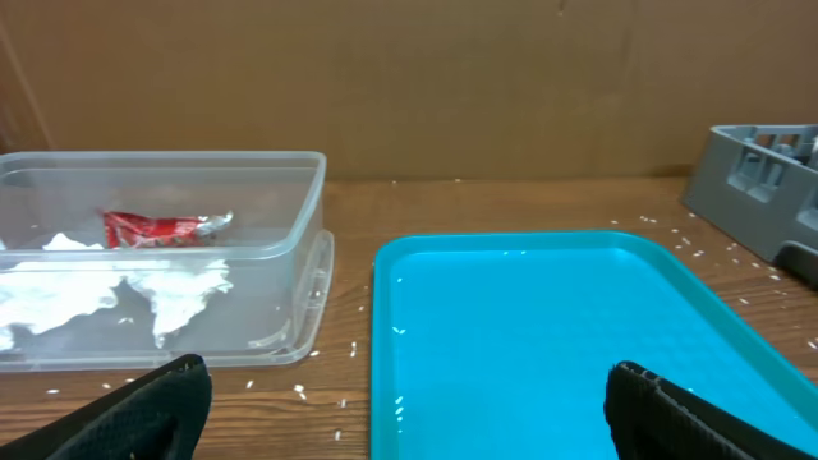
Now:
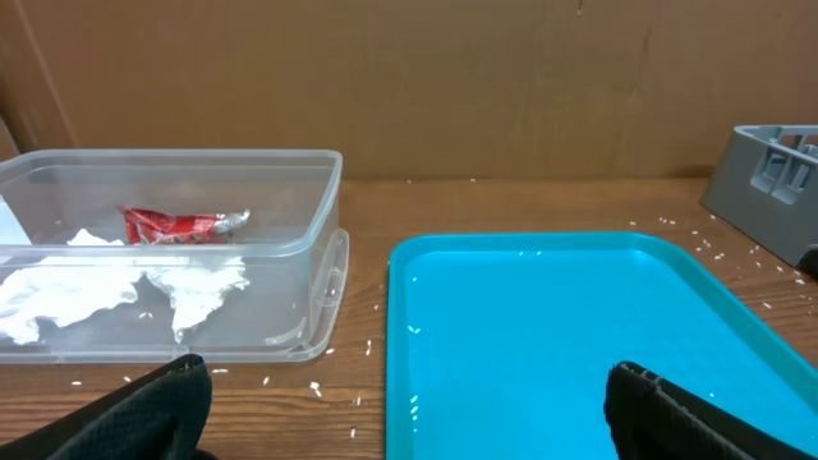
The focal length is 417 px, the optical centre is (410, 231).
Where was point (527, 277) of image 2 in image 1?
[511, 277]
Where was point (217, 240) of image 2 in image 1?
[199, 243]
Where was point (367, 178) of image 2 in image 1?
[352, 179]
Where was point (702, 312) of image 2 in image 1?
[682, 308]
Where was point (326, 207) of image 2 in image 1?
[309, 209]
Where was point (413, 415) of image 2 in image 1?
[398, 416]
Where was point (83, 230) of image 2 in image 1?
[60, 234]
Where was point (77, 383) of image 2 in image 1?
[53, 392]
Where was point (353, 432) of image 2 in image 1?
[338, 434]
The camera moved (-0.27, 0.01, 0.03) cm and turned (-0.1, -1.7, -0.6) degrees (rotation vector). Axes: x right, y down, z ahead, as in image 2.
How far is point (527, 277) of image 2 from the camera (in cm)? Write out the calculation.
In image 1: (511, 277)
Lens distortion: small
With the camera's turn undone = (511, 277) rotated by (0.1, 1.7, 0.6) degrees = (524, 278)
Parallax in x = 524 - 527 = -3 px, too small to triangulate
Estimated depth ≈ 40.7 cm
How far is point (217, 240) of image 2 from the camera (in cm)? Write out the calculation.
In image 1: (199, 243)
Lens distortion: small
With the camera's turn undone = (199, 243) rotated by (0.1, 1.7, 0.6) degrees = (214, 240)
Parallax in x = 214 - 217 = -3 px, too small to triangulate
Estimated depth ≈ 40.1 cm
